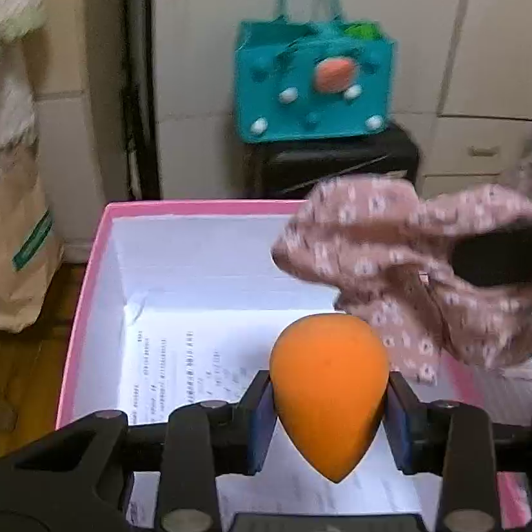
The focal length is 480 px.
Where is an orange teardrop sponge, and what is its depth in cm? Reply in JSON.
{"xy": [327, 362], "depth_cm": 13.8}
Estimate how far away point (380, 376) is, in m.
0.140
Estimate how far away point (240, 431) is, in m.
0.107
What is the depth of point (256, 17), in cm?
88.9
